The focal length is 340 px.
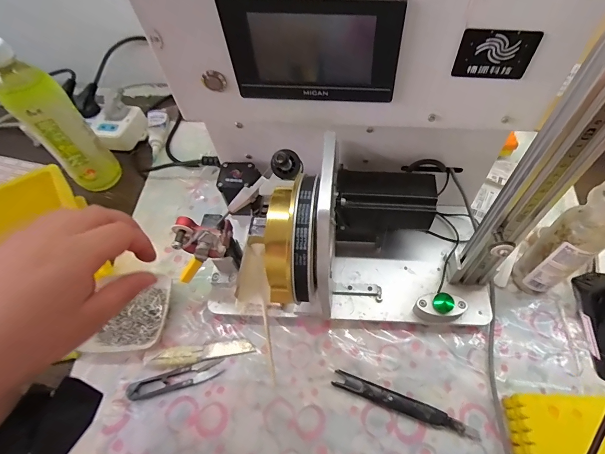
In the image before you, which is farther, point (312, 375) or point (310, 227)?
point (312, 375)

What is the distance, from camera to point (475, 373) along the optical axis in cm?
38.1

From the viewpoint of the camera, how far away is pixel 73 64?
0.667 metres

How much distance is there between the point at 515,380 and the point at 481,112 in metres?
0.304

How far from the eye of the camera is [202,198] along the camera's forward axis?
0.559m

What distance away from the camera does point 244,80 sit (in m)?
0.307

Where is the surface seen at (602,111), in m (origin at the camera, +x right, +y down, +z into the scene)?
(0.184, -0.071, 0.191)

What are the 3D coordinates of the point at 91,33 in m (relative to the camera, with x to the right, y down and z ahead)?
(-0.375, -0.349, 0.664)

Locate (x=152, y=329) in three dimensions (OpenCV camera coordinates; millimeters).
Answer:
(-179, 124, 439)

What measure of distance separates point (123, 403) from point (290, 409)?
0.189 meters

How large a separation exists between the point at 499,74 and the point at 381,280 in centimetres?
26.2

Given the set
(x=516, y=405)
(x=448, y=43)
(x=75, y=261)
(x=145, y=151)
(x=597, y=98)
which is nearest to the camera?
(x=597, y=98)

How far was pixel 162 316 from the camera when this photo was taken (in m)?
0.445

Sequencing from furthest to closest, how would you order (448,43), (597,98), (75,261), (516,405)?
(516,405) → (448,43) → (75,261) → (597,98)

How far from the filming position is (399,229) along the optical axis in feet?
1.525

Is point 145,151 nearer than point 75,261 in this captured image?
No

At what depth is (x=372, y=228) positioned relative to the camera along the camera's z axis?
1.512 ft

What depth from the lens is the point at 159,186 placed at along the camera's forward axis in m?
0.573

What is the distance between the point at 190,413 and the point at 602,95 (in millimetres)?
462

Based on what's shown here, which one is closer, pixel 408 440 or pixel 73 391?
pixel 73 391

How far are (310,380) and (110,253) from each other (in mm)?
260

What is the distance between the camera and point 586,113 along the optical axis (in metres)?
0.195

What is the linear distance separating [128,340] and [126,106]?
406mm
